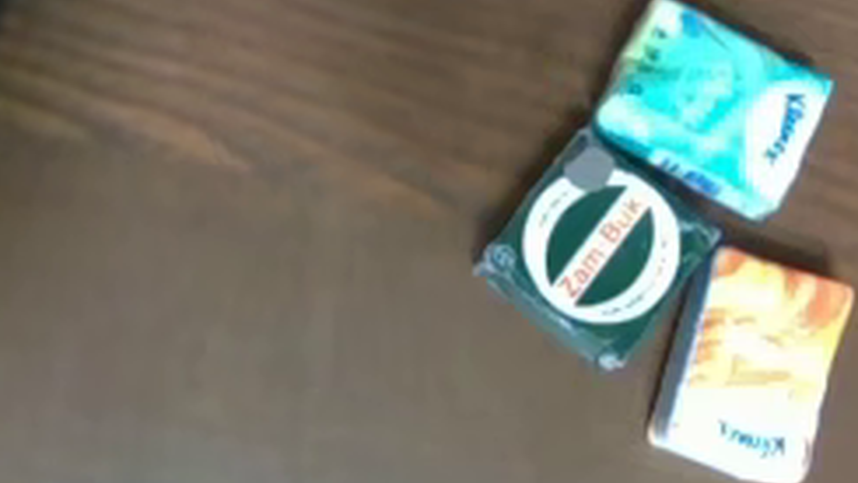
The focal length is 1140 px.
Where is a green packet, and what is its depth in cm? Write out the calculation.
Pixel: (597, 253)
Endpoints: (526, 196), (667, 305)
Size in pixels = sqrt((667 - 526)^2 + (305 - 196)^2) = 178 px
True size ≈ 6.3 cm
Distance from the camera = focal length * true size / size in pixels = 1140 * 6.3 / 178 = 40.3 cm
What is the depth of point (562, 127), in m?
0.43
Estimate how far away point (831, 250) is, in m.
0.43
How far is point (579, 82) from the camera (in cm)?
43.2
